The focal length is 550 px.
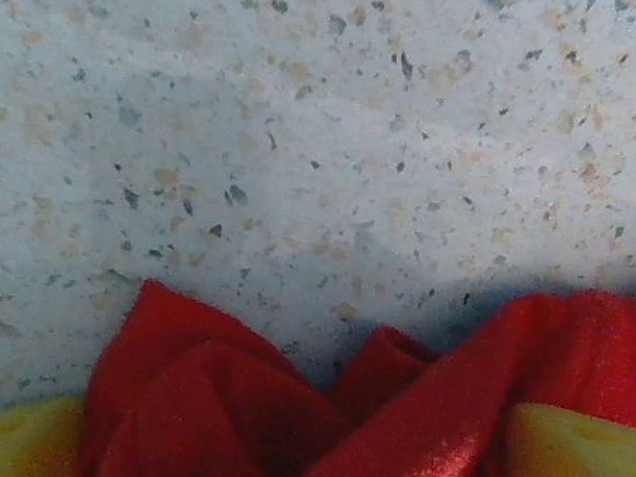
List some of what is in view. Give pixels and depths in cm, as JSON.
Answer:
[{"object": "shirt", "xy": [248, 442], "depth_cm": 8.6}]

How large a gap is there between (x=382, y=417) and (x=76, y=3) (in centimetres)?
7.8

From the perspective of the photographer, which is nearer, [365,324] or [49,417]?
[49,417]

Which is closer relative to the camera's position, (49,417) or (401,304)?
(49,417)

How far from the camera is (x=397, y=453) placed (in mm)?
81

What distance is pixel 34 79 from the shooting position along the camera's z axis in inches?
3.12

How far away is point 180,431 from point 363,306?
0.039 metres

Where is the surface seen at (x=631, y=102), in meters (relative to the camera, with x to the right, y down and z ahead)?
(0.060, -0.026, 0.108)

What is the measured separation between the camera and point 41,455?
7.4 centimetres

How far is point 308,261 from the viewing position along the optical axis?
96mm

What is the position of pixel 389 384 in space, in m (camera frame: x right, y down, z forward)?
(0.012, 0.025, 0.095)

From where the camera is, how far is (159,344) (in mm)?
85

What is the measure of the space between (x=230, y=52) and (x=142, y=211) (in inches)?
1.15

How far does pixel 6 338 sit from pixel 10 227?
18mm

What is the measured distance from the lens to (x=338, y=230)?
9.7 cm

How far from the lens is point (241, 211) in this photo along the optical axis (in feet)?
0.300

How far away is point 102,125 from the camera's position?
83 millimetres
